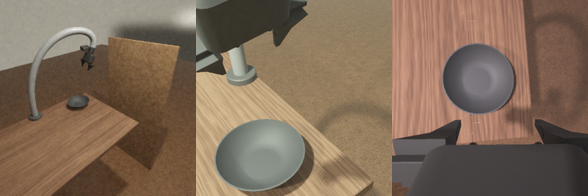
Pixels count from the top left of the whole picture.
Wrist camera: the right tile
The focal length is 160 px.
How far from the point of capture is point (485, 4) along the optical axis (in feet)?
1.482

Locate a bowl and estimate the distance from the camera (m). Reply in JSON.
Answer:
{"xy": [477, 78], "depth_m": 0.434}

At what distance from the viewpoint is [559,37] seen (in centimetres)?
154.8

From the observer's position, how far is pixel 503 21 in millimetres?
460

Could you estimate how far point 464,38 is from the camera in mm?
436

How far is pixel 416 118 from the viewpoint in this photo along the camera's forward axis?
0.405 meters

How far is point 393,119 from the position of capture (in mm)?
395

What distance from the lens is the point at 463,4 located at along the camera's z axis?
1.443 feet

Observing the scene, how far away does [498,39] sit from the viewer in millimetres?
455

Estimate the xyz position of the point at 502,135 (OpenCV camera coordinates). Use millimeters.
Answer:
(33, 101, 444)
